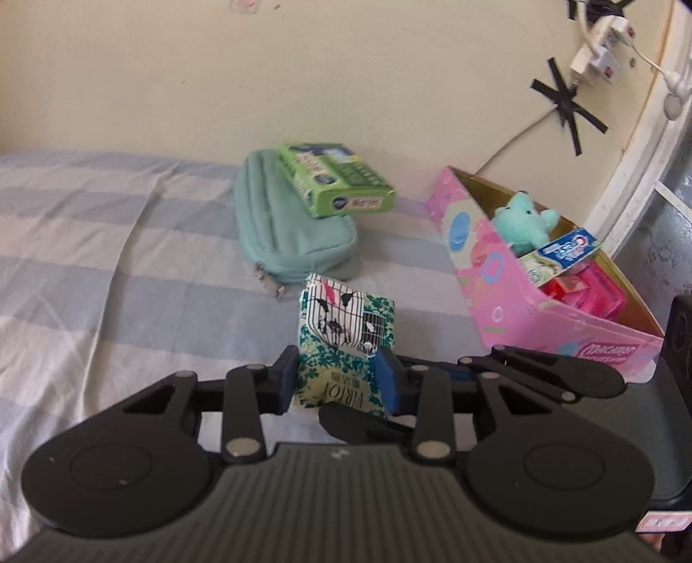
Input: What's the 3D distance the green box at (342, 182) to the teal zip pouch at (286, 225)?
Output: 6.6 centimetres
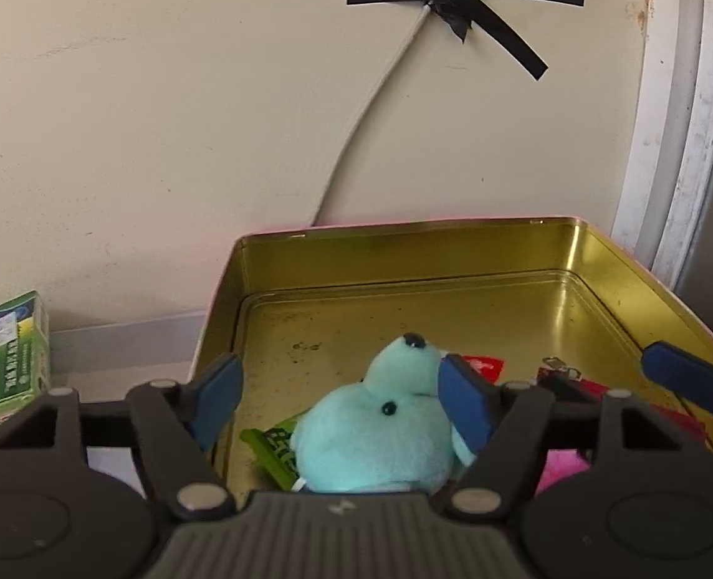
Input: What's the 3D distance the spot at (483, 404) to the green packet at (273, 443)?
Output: 16.3 centimetres
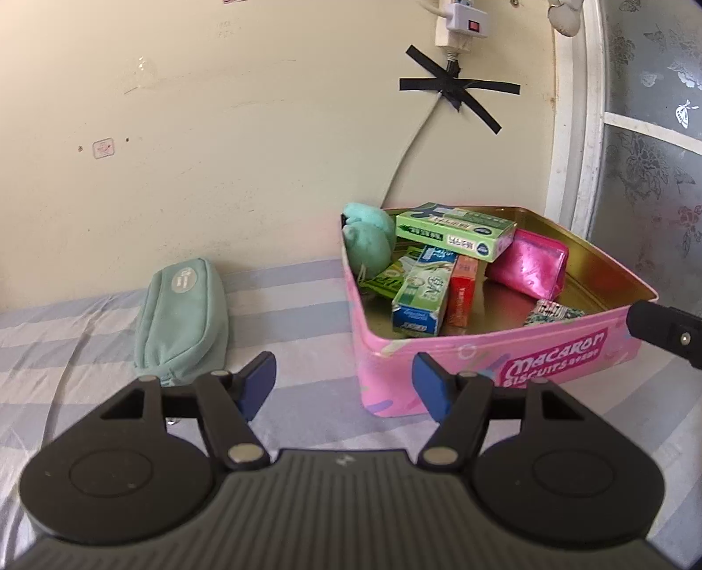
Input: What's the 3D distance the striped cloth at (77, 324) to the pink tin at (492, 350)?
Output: 48.5 centimetres
